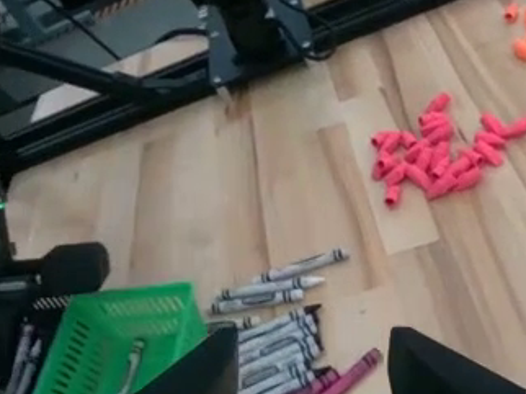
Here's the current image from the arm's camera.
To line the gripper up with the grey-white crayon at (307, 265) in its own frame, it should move 0.8 inches to the right and 4.0 inches down.
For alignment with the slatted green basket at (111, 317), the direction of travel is left.
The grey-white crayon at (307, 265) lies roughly 12.4 inches from the fingertips.
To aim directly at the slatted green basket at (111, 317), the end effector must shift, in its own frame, down.
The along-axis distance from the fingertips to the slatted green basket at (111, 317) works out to 11.3 inches.
